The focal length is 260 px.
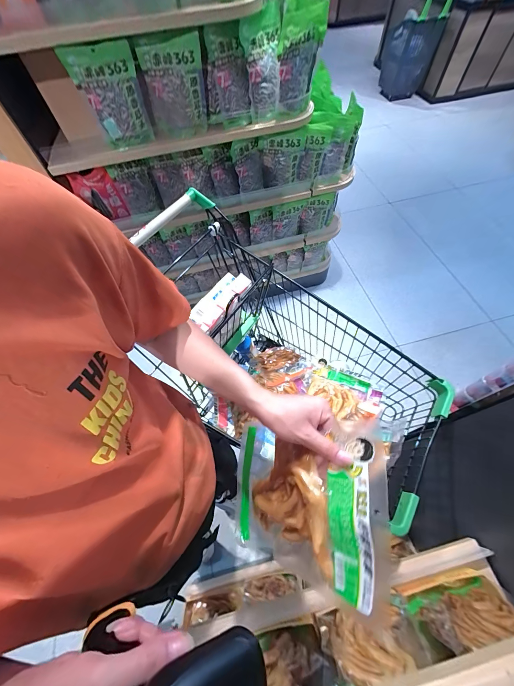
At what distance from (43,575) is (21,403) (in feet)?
0.562

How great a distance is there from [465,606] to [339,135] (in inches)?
56.46

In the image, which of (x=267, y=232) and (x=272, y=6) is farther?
(x=267, y=232)

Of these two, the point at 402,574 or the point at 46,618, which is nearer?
the point at 46,618

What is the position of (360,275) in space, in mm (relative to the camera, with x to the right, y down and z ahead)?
(677, -440, 1727)

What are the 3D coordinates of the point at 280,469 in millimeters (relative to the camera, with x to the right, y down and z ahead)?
(34, 183, 383)

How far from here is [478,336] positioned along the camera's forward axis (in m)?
1.494

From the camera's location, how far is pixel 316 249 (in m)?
1.497

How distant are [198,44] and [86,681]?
1.187m

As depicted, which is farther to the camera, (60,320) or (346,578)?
(346,578)

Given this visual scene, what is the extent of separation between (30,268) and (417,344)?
169.5 cm

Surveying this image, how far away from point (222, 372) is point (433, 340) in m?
1.546

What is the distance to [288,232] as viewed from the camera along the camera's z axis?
1.340m

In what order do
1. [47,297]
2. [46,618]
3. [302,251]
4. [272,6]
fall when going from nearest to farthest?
[47,297] → [46,618] → [272,6] → [302,251]

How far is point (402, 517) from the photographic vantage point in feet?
1.629

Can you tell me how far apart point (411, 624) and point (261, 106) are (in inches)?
55.97

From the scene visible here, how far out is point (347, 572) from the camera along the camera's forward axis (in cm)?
28.0

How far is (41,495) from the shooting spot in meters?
0.195

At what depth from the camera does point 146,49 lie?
733 mm

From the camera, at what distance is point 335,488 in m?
0.315

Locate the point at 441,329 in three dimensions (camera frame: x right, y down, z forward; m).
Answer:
(1.063, -0.080, 1.516)

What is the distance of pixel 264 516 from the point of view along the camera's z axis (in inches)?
15.89

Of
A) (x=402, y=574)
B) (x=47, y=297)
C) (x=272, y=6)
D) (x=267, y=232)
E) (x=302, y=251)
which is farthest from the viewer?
(x=302, y=251)
